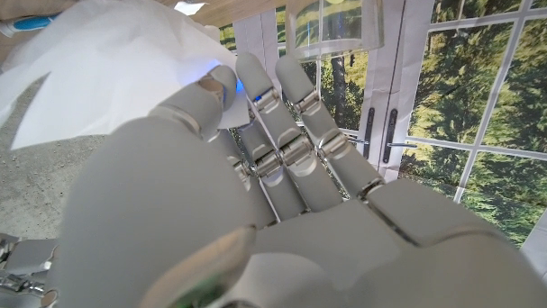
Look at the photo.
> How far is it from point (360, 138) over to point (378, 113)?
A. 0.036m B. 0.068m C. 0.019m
B.
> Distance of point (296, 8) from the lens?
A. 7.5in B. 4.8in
A.
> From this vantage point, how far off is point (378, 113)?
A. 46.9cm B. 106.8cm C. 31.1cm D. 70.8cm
A.
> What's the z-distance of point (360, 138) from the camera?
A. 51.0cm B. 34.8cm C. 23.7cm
A.
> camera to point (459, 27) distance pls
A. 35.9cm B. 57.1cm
A.
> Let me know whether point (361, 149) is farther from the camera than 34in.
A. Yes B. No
B.
